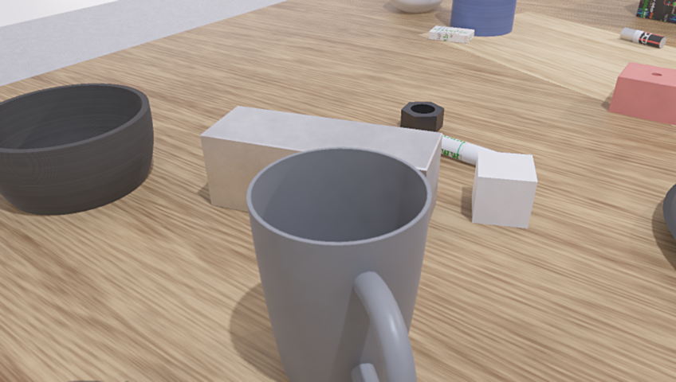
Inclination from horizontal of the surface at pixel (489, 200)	90 deg
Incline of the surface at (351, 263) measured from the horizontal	89 deg
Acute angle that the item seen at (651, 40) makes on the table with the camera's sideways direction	56 deg
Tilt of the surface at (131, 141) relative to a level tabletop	87 deg
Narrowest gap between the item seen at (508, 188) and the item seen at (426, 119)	95 millimetres
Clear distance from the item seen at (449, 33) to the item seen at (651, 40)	178 millimetres
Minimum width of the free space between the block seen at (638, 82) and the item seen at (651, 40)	175 millimetres
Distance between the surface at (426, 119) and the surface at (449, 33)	272 millimetres
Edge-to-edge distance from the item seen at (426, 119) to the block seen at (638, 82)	157 millimetres
